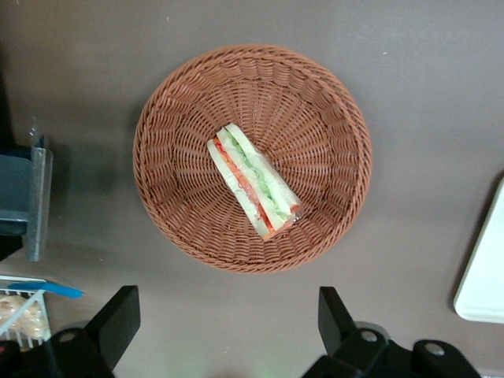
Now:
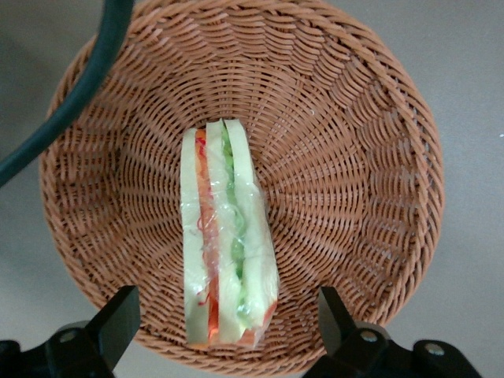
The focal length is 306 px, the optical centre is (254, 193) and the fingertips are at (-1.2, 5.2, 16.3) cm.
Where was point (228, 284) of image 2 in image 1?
[266, 204]
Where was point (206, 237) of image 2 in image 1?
[246, 189]
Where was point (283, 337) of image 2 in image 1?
[318, 231]
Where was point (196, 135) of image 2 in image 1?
[214, 142]
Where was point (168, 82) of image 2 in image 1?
[183, 121]
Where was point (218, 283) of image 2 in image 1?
[262, 206]
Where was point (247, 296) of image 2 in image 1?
[278, 205]
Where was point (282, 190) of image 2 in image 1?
[275, 148]
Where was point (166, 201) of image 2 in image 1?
[214, 188]
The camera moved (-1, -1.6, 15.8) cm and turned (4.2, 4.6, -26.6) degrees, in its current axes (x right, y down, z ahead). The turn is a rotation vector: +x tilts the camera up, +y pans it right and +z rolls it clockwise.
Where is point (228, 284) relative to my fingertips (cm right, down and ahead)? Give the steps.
Same point in image 1: (266, 204)
Lens distortion: small
Corrected for the turn = (266, 204) rotated by (-4.2, -4.6, 26.6) degrees = (231, 224)
Disparity in y = 224 − 284 = -60 px
Pixels from centre = 224 − 193 = 31 px
Depth = (focal length × move down − pixels from centre × move ahead) / disparity = (306 × (-1.6) − 31 × 15.8) / (-60) = (-489.6 − 489.8) / (-60) = -979.4 / (-60) = 16.3 cm
Right of the camera = (x − centre x) × depth / focal length = (228 − 254) × 16.3 / 306 = -1.4 cm
Down from the camera = (y − centre y) × depth / focal length = (284 − 193) × 16.3 / 306 = 4.8 cm
Offset = (right, down, depth) − fingertips = (-1.4, 4.8, 16.3) − (-1.2, 5.2, 16.3) = (-0.2, -0.4, 0.0) cm
Between the fingers? yes
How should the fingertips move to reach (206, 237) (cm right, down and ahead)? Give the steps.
Same point in image 1: (246, 189)
Lens distortion: small
Corrected for the turn = (246, 189) rotated by (-4.2, -4.6, 26.6) degrees = (220, 202)
Disparity in y = 202 − 237 = -35 px
Pixels from centre = 202 − 193 = 9 px
Depth = (focal length × move down − pixels from centre × move ahead) / disparity = (306 × (-1.6) − 9 × 15.8) / (-35) = (-489.6 − 142.2) / (-35) = -631.8 / (-35) = 18.1 cm
Right of the camera = (x − centre x) × depth / focal length = (206 − 254) × 18.1 / 306 = -2.8 cm
Down from the camera = (y − centre y) × depth / focal length = (237 − 193) × 18.1 / 306 = 2.6 cm
Offset = (right, down, depth) − fingertips = (-2.8, 2.6, 18.1) − (-1.2, 5.2, 16.3) = (-1.6, -2.6, 1.8) cm
Between the fingers? no
